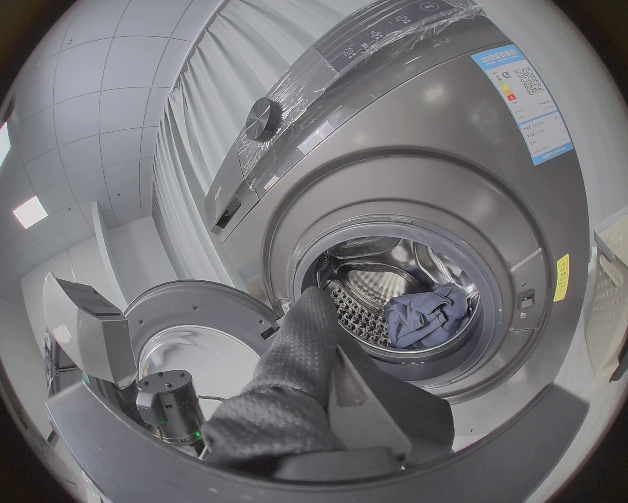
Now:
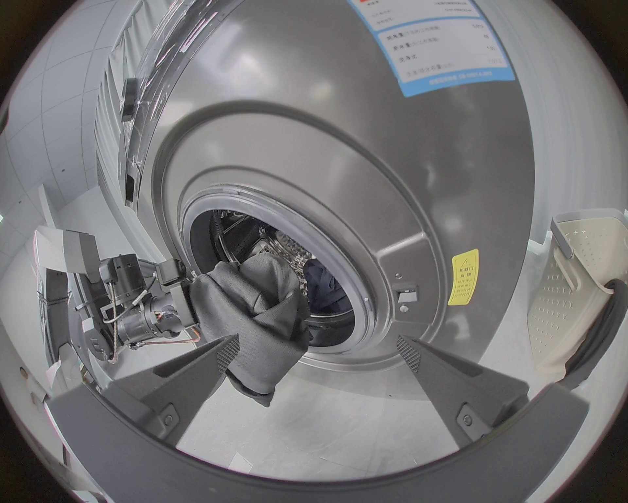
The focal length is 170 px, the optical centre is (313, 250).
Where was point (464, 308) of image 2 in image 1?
[561, 304]
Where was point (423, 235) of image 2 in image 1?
[540, 249]
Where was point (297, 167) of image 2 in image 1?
[466, 203]
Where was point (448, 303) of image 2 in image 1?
[554, 299]
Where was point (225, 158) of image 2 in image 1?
[394, 191]
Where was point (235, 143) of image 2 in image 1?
[412, 180]
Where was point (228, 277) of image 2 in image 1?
moved
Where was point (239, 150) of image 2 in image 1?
[414, 185]
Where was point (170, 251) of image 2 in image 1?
[264, 281]
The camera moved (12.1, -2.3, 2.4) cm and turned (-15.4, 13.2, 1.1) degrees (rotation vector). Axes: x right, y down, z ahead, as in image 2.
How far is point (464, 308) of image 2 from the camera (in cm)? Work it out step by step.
Same point in image 1: (561, 304)
Lens distortion: too large to triangulate
Depth by eye ~ 11.3 cm
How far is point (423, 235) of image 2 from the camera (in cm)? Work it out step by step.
Same point in image 1: (540, 249)
Lens distortion: too large to triangulate
Depth by eye ~ 9.9 cm
